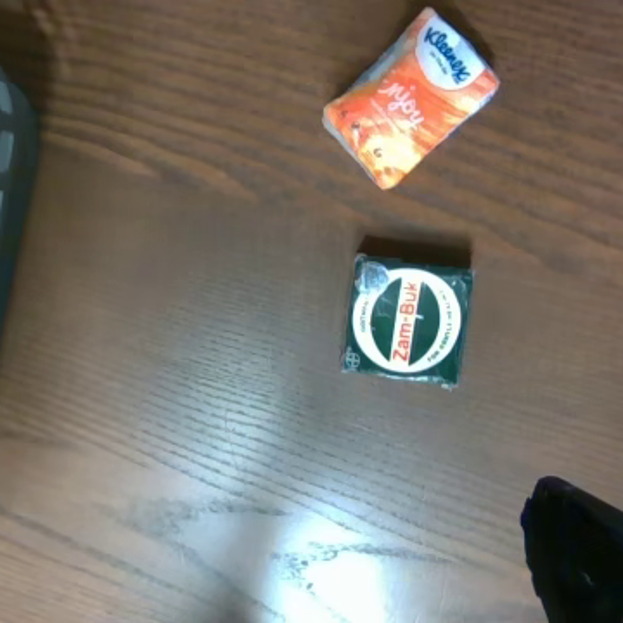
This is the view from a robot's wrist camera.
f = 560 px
What advance is still needed to bring the fingertips level with the orange Kleenex tissue pack at pixel (426,87) in mm? Format: JSON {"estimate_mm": 220}
What advance is still needed to bring the fingertips level with the small green Zam-Buk box at pixel (411,296) in mm? Format: JSON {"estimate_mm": 197}
How far laterally do the gripper fingers have to travel to be aligned with the small green Zam-Buk box at pixel (411,296) in mm? Format: JSON Positive means right. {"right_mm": 85}
I want to point straight at the orange Kleenex tissue pack at pixel (426,87). In my camera view, up or down? Format: JSON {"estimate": "up"}
Does the orange Kleenex tissue pack at pixel (426,87) lie on the left-hand or right-hand side of the gripper? Format: JSON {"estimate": "right"}
